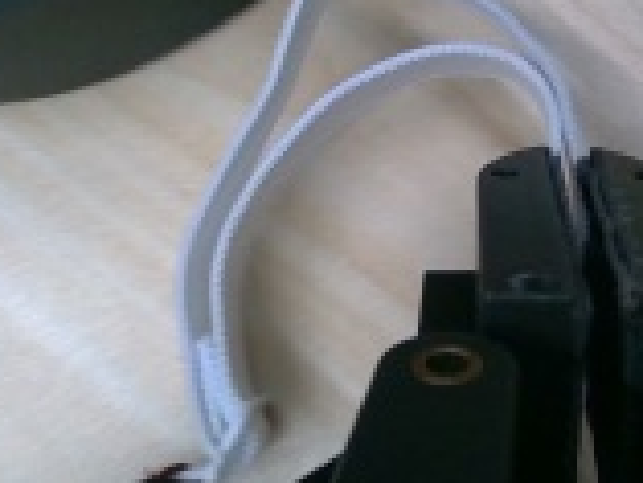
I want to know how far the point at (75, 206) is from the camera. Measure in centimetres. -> 13.5cm.
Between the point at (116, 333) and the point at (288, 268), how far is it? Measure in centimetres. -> 2.5cm.
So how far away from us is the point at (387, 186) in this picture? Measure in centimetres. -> 12.5cm.
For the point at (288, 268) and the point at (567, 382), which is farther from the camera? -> The point at (288, 268).
